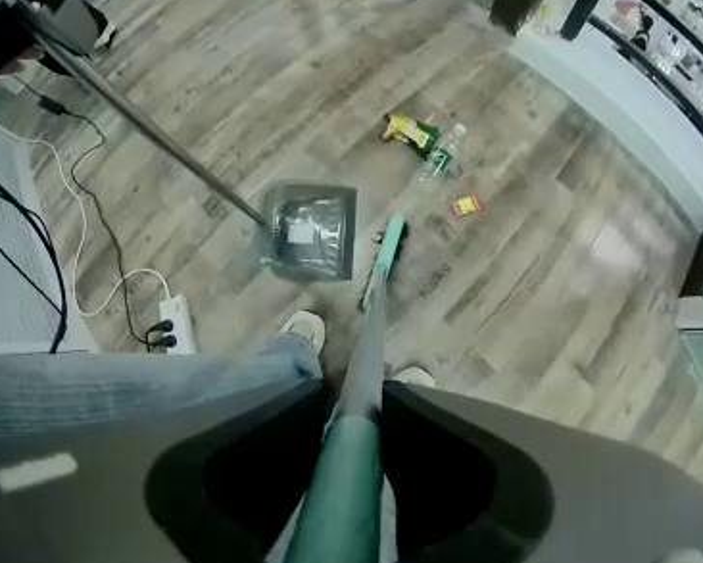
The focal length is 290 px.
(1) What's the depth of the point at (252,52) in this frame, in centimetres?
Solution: Maybe 85.8cm.
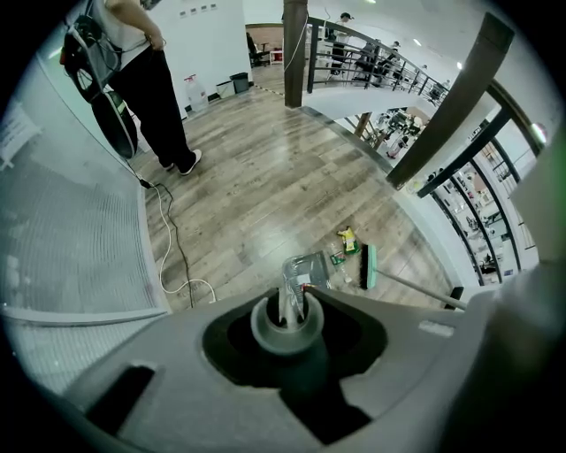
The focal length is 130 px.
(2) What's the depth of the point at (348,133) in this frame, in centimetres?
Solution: Maybe 113.0cm.
